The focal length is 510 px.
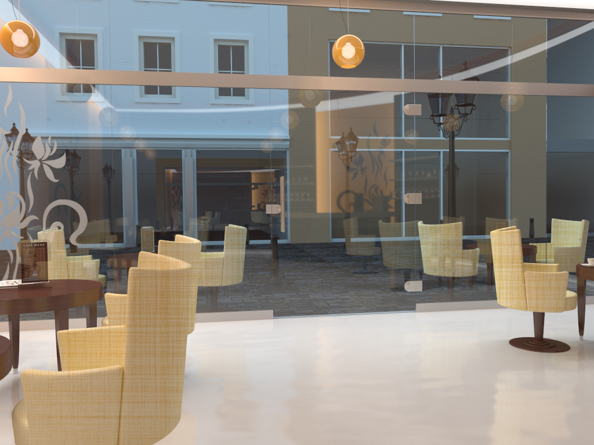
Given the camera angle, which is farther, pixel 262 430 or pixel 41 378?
pixel 262 430

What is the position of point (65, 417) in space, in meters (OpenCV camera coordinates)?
(-0.77, 0.65, 1.71)

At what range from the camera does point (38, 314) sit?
5222 millimetres

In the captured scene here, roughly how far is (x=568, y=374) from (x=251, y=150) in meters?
3.57

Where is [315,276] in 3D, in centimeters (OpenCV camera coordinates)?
(20, 60, 568)

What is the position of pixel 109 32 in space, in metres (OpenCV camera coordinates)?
(-1.91, -1.94, 5.26)

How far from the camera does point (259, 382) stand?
357cm

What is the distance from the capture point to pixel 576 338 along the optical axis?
4.64m

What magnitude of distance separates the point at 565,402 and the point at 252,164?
363cm

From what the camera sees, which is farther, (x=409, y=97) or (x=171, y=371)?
(x=409, y=97)

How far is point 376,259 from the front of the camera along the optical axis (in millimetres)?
5783

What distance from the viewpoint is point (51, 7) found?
5.17 meters

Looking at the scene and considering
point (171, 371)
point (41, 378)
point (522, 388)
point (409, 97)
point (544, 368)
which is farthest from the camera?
point (409, 97)

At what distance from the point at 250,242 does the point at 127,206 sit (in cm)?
133

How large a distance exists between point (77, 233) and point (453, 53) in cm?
456

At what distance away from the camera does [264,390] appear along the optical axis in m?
3.42

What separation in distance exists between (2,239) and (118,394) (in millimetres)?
4142

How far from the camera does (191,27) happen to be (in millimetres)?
5387

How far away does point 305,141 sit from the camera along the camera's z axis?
18.4 ft

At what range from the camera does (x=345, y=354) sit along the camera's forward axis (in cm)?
422

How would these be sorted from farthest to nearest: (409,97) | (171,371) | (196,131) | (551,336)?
(409,97)
(196,131)
(551,336)
(171,371)

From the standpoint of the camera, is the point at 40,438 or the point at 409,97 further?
the point at 409,97

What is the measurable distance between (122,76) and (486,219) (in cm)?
432
